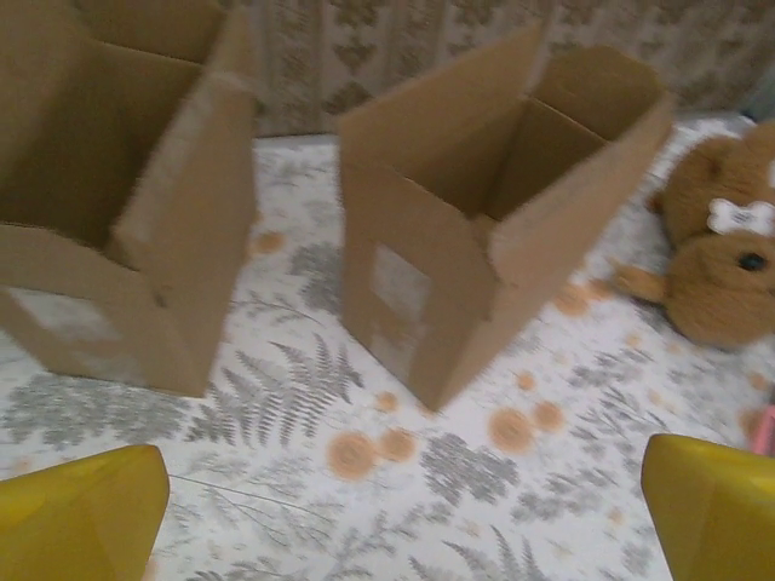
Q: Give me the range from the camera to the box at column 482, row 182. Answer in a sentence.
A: That's 500 mm.
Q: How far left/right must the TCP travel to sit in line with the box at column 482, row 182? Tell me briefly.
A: Maybe 93 mm right.
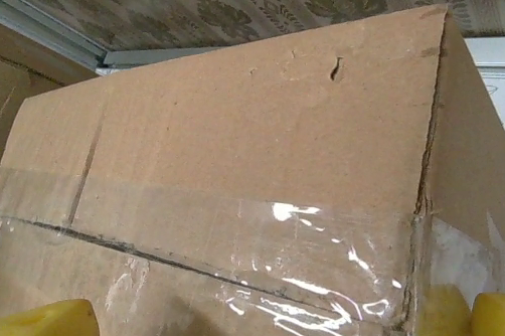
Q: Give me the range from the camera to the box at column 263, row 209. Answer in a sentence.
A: That's 94 mm.
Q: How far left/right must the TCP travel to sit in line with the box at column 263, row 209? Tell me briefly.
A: Maybe 5 mm left.
